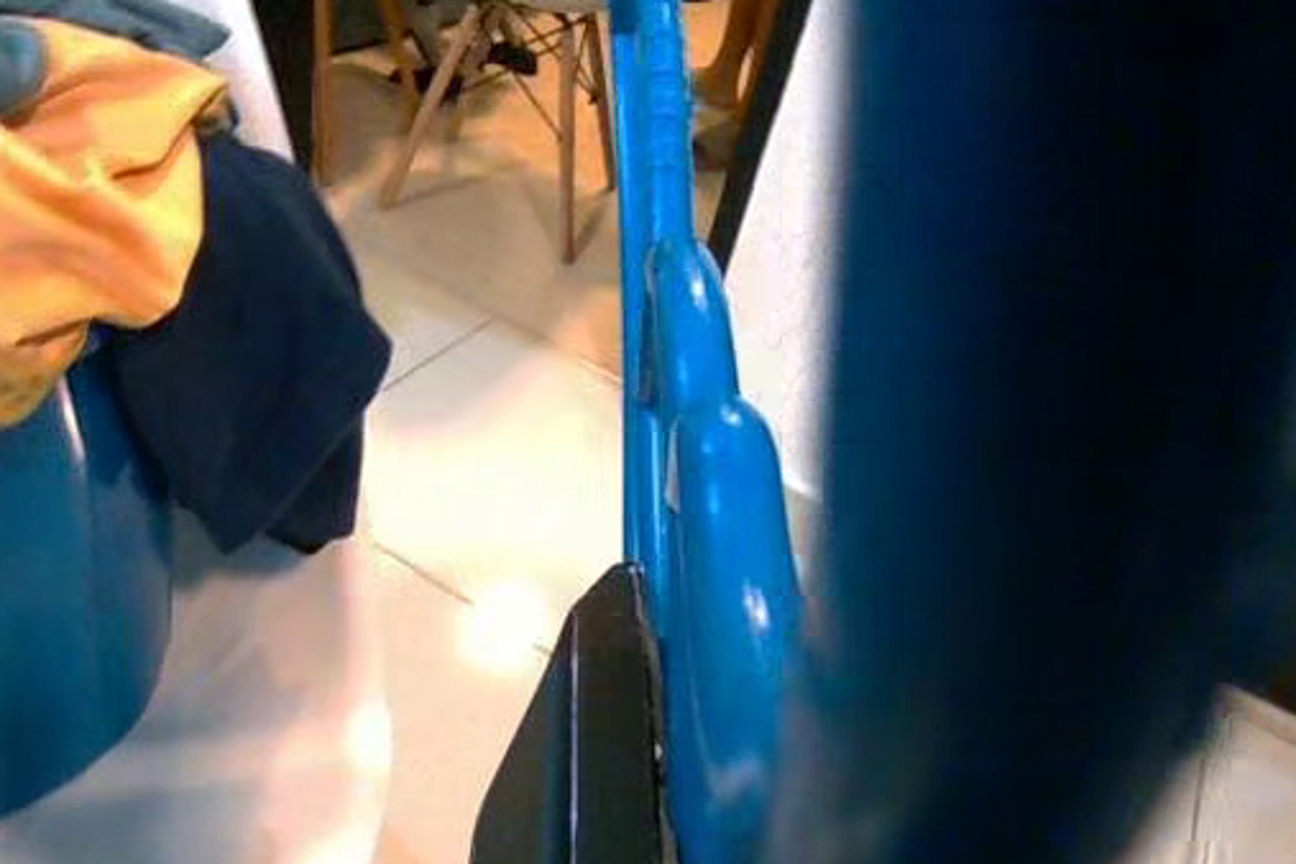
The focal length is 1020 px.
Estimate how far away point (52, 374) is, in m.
0.284
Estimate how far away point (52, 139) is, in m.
0.313
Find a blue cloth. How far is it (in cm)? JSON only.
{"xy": [246, 389], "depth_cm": 37.9}
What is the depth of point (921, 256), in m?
0.065
